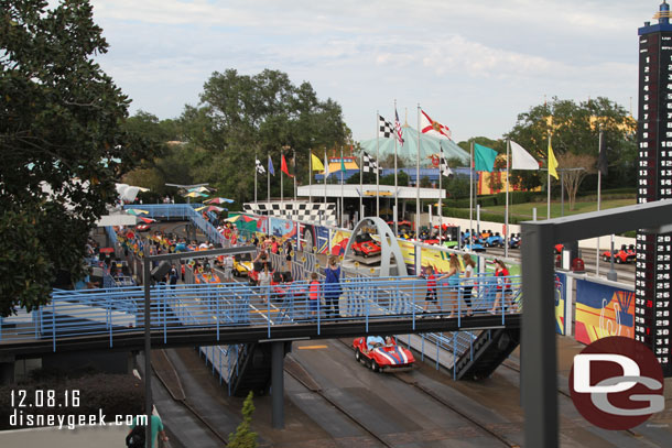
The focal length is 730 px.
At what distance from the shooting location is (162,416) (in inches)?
755

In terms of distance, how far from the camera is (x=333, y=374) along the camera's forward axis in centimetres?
2275

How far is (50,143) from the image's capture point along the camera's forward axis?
44.9ft

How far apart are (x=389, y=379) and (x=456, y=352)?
234 centimetres

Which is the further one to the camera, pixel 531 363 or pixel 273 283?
pixel 273 283

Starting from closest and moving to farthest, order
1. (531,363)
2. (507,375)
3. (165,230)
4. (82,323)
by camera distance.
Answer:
(531,363) → (82,323) → (507,375) → (165,230)

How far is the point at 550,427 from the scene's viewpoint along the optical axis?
118 inches

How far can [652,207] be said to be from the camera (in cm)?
313

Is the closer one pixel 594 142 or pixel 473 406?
pixel 473 406

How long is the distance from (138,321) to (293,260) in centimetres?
1882

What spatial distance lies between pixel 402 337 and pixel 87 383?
13355mm

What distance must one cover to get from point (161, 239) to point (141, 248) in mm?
3084

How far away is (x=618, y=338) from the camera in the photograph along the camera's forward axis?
11.5 ft

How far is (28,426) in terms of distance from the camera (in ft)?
49.1

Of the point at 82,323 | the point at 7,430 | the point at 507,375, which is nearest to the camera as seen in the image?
the point at 7,430

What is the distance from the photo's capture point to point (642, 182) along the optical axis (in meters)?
19.2

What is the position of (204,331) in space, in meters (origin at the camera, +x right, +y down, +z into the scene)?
(-3.26, 2.67, 18.11)

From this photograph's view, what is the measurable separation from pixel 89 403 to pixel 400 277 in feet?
28.7

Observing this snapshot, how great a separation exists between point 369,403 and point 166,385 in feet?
20.4

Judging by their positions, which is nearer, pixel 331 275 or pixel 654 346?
pixel 654 346

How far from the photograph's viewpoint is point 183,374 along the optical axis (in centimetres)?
2317

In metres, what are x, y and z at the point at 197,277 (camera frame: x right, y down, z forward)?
(-5.46, 2.13, 28.84)

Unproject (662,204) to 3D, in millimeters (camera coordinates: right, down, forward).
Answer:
(1424, -86, 3188)
